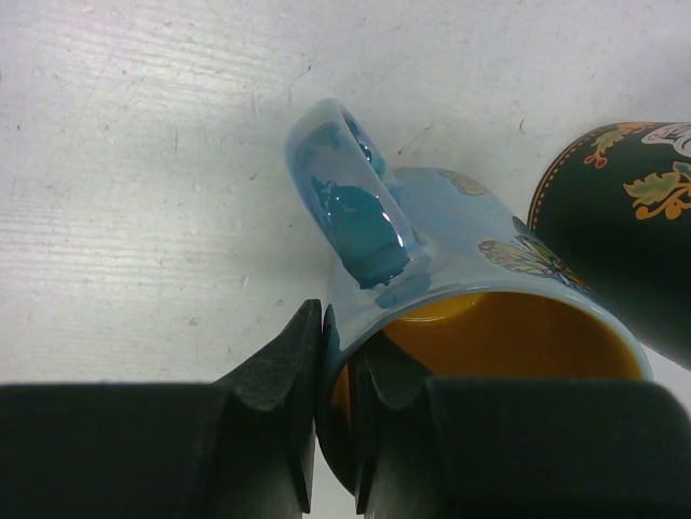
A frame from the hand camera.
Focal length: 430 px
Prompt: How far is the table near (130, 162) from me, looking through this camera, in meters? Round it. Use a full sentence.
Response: From the lens, the table near (130, 162) is about 0.18 meters away.

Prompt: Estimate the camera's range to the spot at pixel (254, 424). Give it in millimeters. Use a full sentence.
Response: Relative to the camera, the spot at pixel (254, 424) sits at a depth of 45 millimeters.

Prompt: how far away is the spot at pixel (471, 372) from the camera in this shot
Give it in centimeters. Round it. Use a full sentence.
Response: Measured from the camera, the spot at pixel (471, 372) is 17 centimeters away.

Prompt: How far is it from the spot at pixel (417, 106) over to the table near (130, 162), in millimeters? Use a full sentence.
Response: The table near (130, 162) lies at a distance from the spot at pixel (417, 106) of about 132 millimeters.

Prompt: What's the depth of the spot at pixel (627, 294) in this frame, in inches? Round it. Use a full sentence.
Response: The estimated depth of the spot at pixel (627, 294) from the camera is 7 inches.

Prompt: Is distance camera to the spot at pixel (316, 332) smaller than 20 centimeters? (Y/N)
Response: Y

